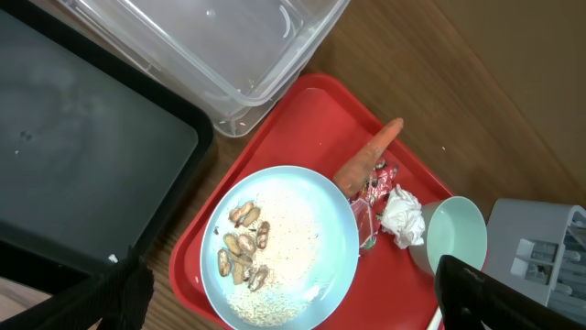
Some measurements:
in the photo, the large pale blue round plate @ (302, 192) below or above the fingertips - Above.
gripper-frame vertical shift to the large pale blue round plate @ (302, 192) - Down: 10.8 cm.
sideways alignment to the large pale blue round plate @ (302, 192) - Right: 1.0 cm.
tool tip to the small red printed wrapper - 31.4 cm.
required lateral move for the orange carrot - Right.
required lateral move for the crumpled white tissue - Right.
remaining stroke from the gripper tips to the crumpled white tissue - 23.5 cm.
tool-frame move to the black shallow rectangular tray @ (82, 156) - Left: 19.1 cm, down: 3.7 cm and forward: 17.2 cm.
